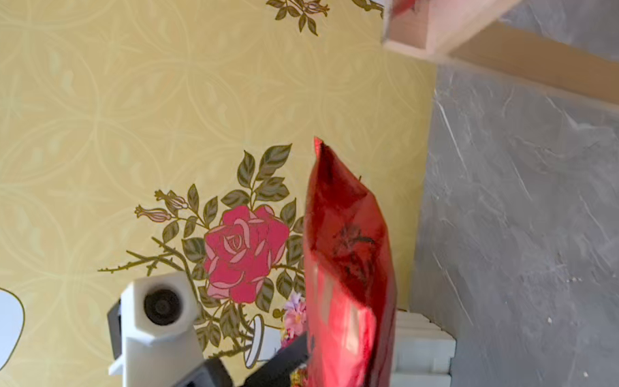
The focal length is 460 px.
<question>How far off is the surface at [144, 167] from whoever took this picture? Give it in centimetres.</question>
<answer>62.9 centimetres</answer>
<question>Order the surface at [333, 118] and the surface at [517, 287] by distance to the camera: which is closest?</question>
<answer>The surface at [517, 287]</answer>
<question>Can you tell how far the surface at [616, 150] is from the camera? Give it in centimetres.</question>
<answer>31.8 centimetres</answer>
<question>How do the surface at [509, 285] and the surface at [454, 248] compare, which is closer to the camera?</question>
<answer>The surface at [509, 285]</answer>
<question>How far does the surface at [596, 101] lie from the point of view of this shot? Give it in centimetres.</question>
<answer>18.3 centimetres</answer>
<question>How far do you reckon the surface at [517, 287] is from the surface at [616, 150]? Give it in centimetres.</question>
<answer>14.5 centimetres</answer>
